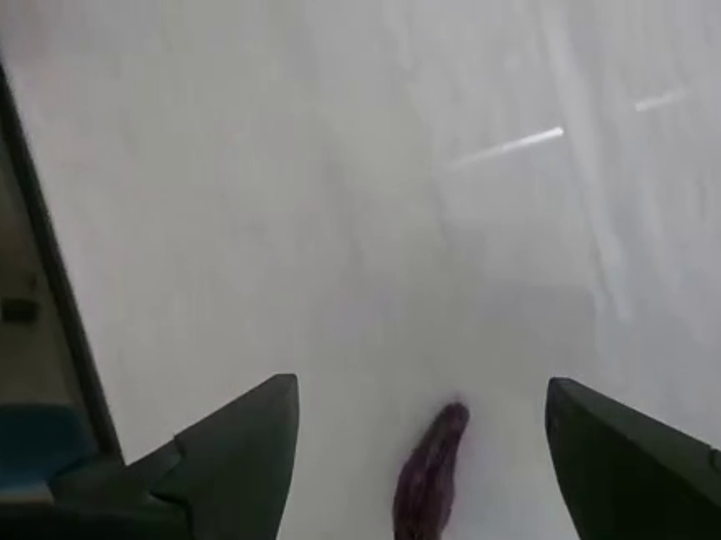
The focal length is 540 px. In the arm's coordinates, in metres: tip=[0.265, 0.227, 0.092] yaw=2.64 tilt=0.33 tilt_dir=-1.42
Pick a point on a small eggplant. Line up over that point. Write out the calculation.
Small eggplant: pixel (427, 482)
Spot straight below the gripper: (454, 328)
Error right in the image ≈ -0.007 m
Error up in the image ≈ -0.053 m
Image right, in the arm's axes = (cos(yaw), sin(yaw)) = (cos(2.64), sin(2.64)) = (-0.877, 0.481)
Image up, in the arm's axes = (-sin(yaw), cos(yaw)) = (-0.481, -0.877)
Move = error right × image right + error up × image up = -0.007 × (-0.877, 0.481) + (-0.053) × (-0.481, -0.877) = (0.032, 0.043) m
Goal = tip + move = (0.265, 0.227) + (0.032, 0.043) = (0.297, 0.270) m
Length of the move = √(0.032² + 0.043²) = 0.054 m
Already lined up (within 0.02 m)? 0.054 ≥ 0.02, so no
